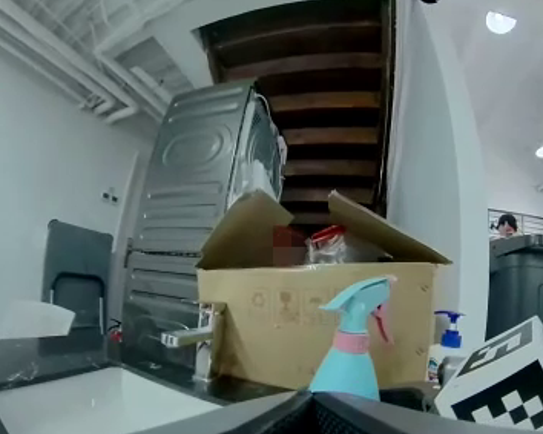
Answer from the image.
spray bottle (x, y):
(347, 348)
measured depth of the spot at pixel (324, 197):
2.15 m
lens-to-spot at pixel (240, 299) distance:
0.47 m
